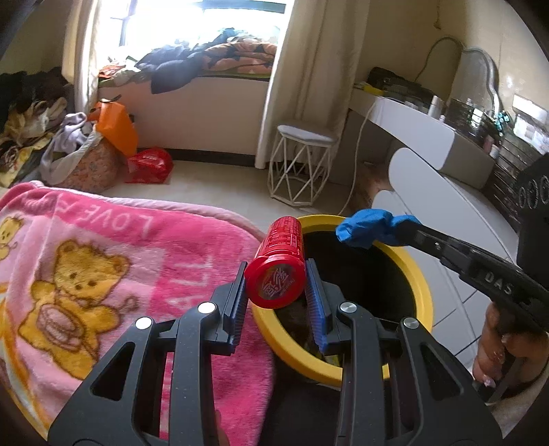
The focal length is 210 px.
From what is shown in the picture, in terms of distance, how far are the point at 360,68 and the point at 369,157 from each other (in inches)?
25.00

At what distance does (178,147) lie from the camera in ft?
4.545

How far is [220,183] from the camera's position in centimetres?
131.4

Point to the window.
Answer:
(205,20)

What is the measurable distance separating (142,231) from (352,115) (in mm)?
1330

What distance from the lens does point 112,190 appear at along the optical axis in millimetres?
1064

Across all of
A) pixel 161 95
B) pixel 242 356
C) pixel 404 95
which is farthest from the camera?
pixel 161 95

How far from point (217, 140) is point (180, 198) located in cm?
51.3

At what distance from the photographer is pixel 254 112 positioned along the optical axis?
1252 mm

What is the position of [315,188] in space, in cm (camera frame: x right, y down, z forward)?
(25.4, -18.8, 127.3)

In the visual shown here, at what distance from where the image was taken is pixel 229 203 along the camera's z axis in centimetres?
117.8

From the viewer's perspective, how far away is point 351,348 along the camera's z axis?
0.058 m

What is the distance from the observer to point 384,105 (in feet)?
2.479

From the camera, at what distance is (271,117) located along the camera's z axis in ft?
3.500

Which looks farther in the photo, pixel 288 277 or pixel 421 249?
pixel 421 249

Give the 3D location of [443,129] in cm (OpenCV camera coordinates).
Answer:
(49.7, -26.2, 42.9)

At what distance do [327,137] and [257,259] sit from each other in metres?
1.038

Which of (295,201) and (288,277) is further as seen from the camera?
(295,201)
